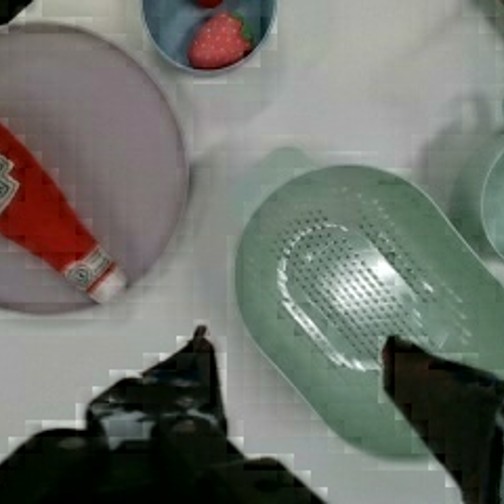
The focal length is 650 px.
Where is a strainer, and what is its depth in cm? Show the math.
Location: (372, 305)
Opposite edges: (287, 377), (455, 231)
Size in the image = √((455 - 287)² + (377 - 231)²) = 223 px
Real size ≈ 18.0 cm
Distance = focal length × real size / size in the image = 650 × 18.0 / 223 = 52.5 cm
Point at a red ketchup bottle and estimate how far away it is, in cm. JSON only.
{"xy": [11, 198], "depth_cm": 50.6}
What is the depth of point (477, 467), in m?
0.130
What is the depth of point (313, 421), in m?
0.582
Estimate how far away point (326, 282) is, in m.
0.563
